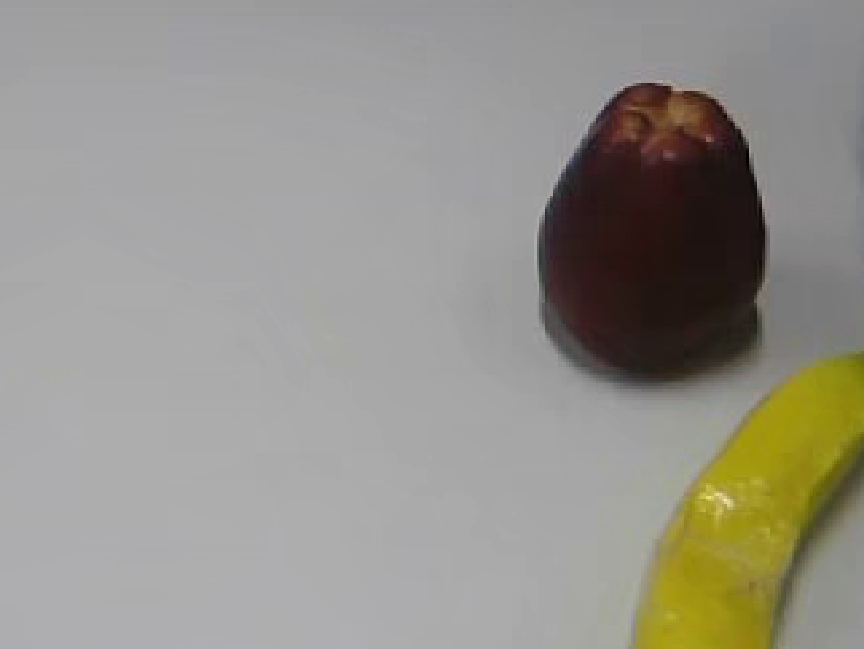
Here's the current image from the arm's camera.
Tell me the move, in the camera's own directions (left/right, up/down, forward/back), that brings the apple at 653,226 to where the yellow banana at 739,567 is. right by 0.6 centimeters; down by 10.0 centimeters; back by 5.6 centimeters
Does the apple at 653,226 span less than 4 centimeters in width? Yes or no? no
